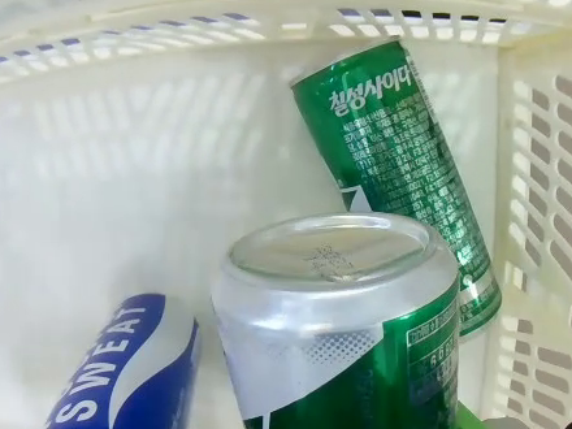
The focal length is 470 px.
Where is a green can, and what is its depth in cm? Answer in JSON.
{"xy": [345, 367], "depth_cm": 9.0}
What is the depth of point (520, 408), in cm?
22.6
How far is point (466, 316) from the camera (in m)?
0.198
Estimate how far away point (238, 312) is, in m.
0.094
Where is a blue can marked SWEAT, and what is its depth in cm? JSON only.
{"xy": [111, 420], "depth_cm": 13.2}
